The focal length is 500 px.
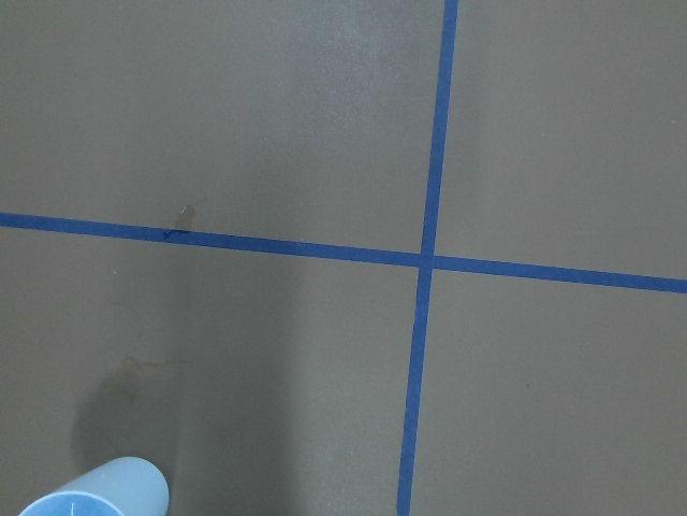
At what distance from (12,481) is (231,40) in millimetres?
357

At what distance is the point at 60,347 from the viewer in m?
0.36

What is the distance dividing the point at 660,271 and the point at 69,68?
465 mm

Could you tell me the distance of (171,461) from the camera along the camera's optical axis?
357mm

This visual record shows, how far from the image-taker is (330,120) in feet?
1.20

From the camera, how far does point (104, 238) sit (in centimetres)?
36.0

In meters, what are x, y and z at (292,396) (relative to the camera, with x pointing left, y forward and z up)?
(0.037, 0.361, -0.102)

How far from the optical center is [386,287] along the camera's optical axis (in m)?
0.36

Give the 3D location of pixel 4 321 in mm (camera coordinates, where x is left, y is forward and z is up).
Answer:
(245, 356, -47)

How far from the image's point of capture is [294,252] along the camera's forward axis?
0.36m

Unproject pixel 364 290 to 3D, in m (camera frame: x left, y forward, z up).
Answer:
(-0.015, 0.365, -0.025)

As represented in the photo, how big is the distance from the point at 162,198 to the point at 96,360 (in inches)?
4.99

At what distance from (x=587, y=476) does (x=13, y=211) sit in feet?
1.52

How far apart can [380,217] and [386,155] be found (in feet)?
0.15

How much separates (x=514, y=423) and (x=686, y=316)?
15.3 cm

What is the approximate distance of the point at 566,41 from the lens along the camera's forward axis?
1.227 feet

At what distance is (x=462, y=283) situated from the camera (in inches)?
14.45

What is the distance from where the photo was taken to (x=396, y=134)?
0.37 m
